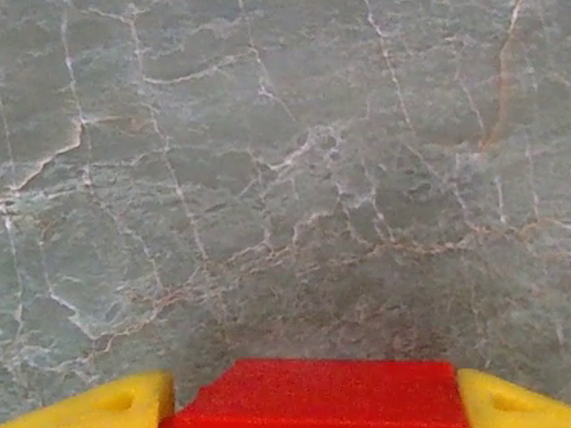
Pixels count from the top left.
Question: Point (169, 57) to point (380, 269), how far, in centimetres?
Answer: My estimate is 6 centimetres.

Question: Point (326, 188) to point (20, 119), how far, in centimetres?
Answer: My estimate is 6 centimetres.

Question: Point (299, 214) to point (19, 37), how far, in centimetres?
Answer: My estimate is 7 centimetres.

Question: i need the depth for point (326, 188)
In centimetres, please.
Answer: The depth is 11 centimetres.

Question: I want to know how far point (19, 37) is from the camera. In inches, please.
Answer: Roughly 5 inches from the viewpoint.

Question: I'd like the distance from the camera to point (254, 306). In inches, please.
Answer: Somewhere near 4 inches.

